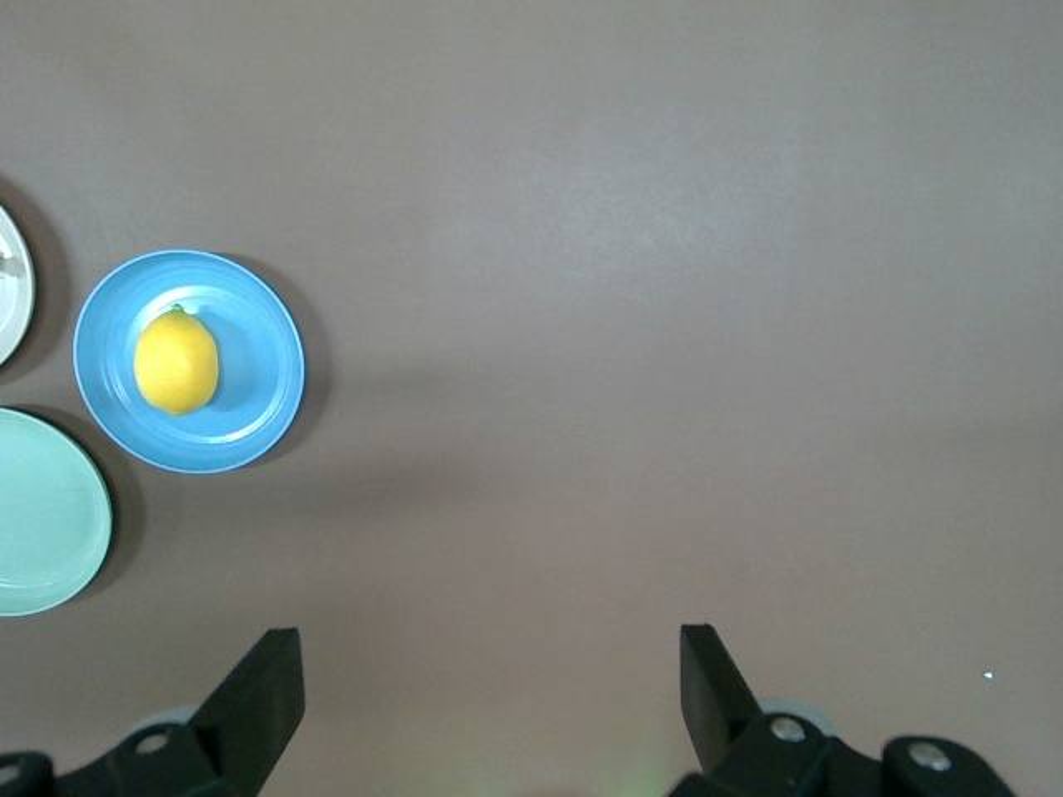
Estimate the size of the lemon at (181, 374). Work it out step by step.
True span: about 8.1 cm
Opposite edges: (154, 319), (198, 407)
Apparent span = sqrt((198 - 154)^2 + (407 - 319)^2) = 98 px
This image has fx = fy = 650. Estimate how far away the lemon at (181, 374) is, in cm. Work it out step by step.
Distance from the camera = focal length * true span / apparent span = 650 * 8.1 / 98 = 53.7 cm
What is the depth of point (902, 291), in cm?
60.1
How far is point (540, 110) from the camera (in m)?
0.562
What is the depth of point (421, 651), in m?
0.648
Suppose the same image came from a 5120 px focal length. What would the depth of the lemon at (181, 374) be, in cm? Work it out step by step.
Distance from the camera = focal length * true span / apparent span = 5120 * 8.1 / 98 = 423.2 cm
